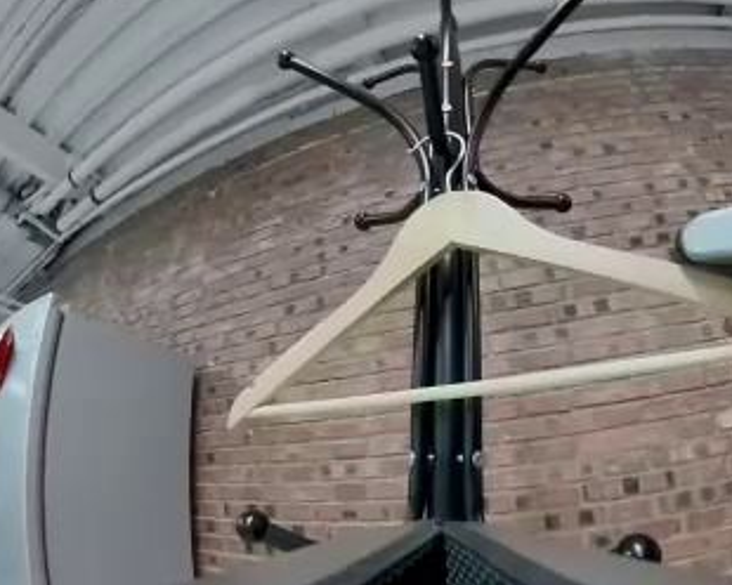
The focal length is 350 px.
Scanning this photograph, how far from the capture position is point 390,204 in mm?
1223

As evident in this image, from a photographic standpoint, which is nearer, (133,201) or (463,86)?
(463,86)

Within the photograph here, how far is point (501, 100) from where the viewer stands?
4.092 feet

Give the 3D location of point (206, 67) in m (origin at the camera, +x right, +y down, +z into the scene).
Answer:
(-0.656, -0.908, 1.343)

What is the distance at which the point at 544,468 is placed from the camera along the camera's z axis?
0.697 m

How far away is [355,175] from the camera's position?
1353mm

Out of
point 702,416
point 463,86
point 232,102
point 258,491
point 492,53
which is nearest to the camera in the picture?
point 463,86

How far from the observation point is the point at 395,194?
4.047 ft

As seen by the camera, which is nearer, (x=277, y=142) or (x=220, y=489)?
(x=220, y=489)

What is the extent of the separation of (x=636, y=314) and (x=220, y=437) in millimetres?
1313

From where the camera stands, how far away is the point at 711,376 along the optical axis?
23.69 inches

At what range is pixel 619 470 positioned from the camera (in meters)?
0.618

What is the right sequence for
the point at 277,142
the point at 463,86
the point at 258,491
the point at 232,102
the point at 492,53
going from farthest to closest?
the point at 277,142 → the point at 232,102 → the point at 492,53 → the point at 258,491 → the point at 463,86

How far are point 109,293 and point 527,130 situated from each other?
83.15 inches

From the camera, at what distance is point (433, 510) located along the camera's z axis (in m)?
0.177

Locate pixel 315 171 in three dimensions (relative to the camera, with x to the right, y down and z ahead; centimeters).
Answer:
(-21.0, -49.0, 146.0)

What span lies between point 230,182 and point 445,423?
1.748 m

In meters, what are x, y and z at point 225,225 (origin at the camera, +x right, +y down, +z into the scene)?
(-0.606, -0.297, 1.557)

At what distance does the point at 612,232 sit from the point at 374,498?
39.32 inches

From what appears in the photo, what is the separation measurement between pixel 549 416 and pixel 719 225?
2.508 feet

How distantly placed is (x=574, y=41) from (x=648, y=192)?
0.806m

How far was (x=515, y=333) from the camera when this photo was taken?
2.843ft

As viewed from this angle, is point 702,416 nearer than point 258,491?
Yes
